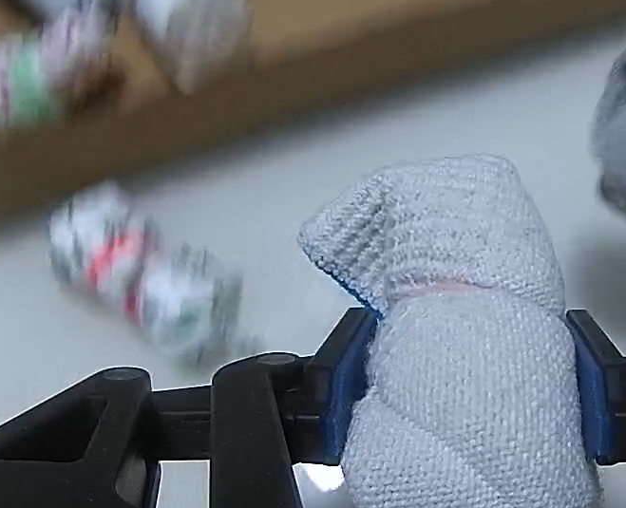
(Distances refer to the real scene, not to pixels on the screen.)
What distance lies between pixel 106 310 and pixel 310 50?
0.373 ft

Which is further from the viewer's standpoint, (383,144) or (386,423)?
(383,144)

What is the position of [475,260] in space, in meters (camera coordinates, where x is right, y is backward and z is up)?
(0.029, -0.127, -0.001)

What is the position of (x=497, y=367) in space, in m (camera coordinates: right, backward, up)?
(0.028, -0.108, -0.018)

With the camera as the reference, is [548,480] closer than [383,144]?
Yes

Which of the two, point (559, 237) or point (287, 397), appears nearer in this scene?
point (287, 397)

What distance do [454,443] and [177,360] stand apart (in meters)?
0.144

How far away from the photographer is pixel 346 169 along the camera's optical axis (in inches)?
10.05

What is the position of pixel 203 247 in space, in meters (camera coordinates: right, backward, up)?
(-0.038, -0.246, 0.002)

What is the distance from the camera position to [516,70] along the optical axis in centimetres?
26.9

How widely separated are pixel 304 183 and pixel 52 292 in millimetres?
102

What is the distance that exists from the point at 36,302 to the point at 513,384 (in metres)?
0.191

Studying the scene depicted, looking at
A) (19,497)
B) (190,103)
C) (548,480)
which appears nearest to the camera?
(19,497)

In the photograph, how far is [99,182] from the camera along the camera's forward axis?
253 mm

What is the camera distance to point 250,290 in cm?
23.9

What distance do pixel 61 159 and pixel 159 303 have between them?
0.065 m

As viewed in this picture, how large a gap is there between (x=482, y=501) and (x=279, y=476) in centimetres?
3.4

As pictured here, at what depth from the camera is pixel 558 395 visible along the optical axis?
10.6cm

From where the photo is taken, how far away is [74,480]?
7.5 centimetres

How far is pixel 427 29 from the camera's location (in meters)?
0.240

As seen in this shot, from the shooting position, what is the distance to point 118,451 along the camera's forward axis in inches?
3.25

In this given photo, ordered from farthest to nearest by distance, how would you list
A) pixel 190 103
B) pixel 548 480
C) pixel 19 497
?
pixel 190 103, pixel 548 480, pixel 19 497

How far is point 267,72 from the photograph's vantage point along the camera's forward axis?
0.760ft
